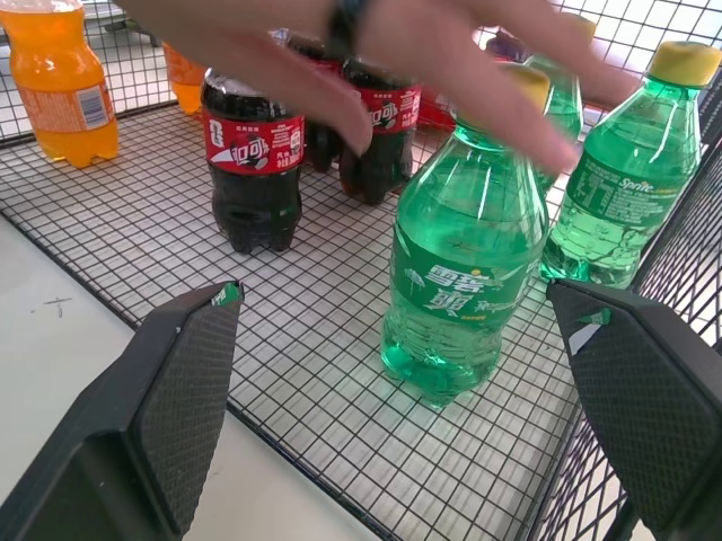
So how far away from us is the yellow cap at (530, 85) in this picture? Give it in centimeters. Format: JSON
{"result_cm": 14.9}
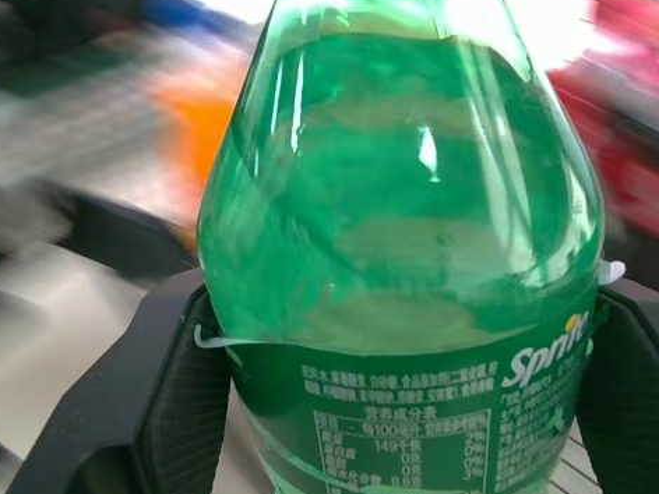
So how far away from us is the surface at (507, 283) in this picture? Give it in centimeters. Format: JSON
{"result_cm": 6.3}
